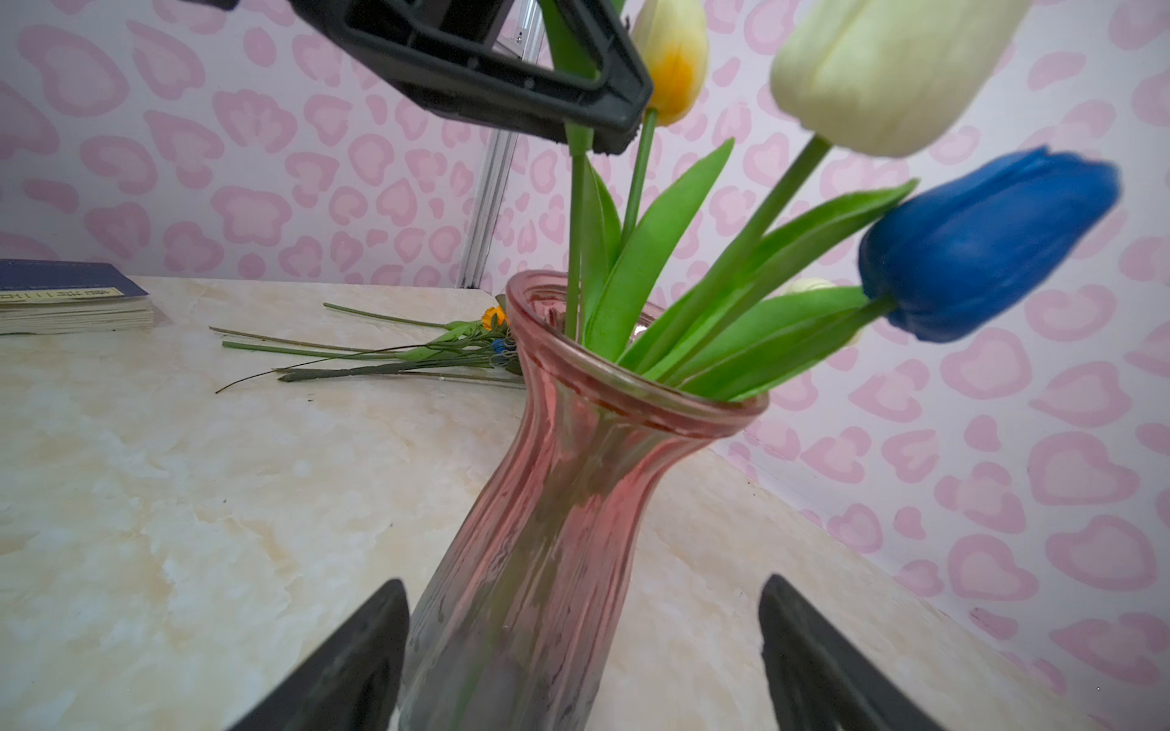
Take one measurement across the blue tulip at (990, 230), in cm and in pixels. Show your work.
Physical size ≈ 2.7 cm
Edges: (957, 179), (1029, 290)
Size in the image = √((1029 − 957)² + (290 − 179)²) = 132 px
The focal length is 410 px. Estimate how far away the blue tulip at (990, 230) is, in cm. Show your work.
Distance = focal length × physical size / size in the image = 410 × 2.7 / 132 = 8.4 cm
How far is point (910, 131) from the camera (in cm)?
7.0
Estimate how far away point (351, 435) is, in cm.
36.1
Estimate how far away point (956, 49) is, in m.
0.062
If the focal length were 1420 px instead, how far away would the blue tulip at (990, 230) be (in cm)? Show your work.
Distance = focal length × physical size / size in the image = 1420 × 2.7 / 132 = 29.0 cm
